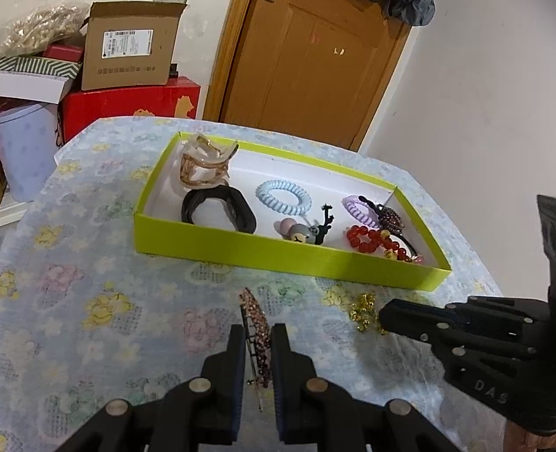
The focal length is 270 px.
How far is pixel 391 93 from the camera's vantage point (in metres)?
1.297

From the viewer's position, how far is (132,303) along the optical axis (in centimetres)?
14.0

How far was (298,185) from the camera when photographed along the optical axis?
311mm

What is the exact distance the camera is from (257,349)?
108mm

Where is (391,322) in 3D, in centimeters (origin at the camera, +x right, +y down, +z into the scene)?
(7.7, 6.2, 16.1)

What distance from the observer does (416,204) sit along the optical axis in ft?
1.340

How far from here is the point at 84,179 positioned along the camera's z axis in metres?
0.213

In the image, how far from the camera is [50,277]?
12.8 cm

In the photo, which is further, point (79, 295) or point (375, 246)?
point (375, 246)

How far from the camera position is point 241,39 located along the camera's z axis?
77.3cm

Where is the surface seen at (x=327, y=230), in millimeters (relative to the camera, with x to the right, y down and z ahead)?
(43, 4, 233)

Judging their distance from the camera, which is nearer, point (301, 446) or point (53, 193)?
point (301, 446)

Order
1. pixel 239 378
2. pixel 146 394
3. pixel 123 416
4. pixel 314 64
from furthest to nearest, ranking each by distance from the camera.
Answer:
pixel 314 64 → pixel 146 394 → pixel 239 378 → pixel 123 416

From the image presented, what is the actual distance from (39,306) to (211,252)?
0.399 ft

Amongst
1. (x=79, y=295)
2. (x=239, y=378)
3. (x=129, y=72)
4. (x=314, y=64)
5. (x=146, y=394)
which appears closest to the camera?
(x=239, y=378)

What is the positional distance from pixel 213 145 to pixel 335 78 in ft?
3.427

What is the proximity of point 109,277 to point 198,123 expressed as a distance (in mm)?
305

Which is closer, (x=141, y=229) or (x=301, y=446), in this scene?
(x=301, y=446)

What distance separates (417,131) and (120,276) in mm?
1459

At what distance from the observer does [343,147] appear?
4.668 feet

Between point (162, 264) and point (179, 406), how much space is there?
0.123 m

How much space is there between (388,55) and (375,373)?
1.460 metres

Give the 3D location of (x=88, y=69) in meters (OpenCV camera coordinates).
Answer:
(-0.459, -0.422, 0.476)
